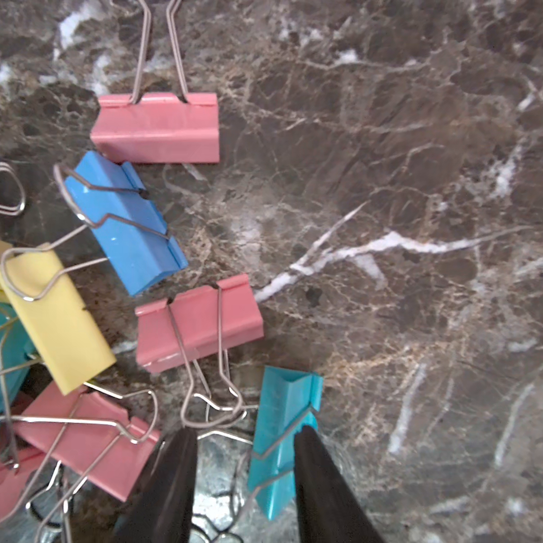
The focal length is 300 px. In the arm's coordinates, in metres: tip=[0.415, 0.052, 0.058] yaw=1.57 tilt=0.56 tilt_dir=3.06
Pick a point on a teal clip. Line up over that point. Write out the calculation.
Teal clip: pixel (282, 437)
Spot straight below the gripper: (238, 399)
Error right in the picture: about 0.017 m
Error up in the picture: about -0.009 m
Picture right, in the arm's axes = (cos(yaw), sin(yaw)) = (cos(1.57), sin(1.57)) = (0.001, 1.000)
Picture up, in the arm's axes = (-sin(yaw), cos(yaw)) = (-1.000, 0.001)
Move = error right * picture right + error up * picture up = 0.017 * (0.001, 1.000) + (-0.009) * (-1.000, 0.001) = (0.009, 0.017) m
Goal = tip + move = (0.415, 0.052) + (0.009, 0.017) = (0.424, 0.069) m
Distance to move = sqrt(0.009^2 + 0.017^2) = 0.019 m
Already lined up (within 0.02 m)? 0.019 < 0.02, so yes
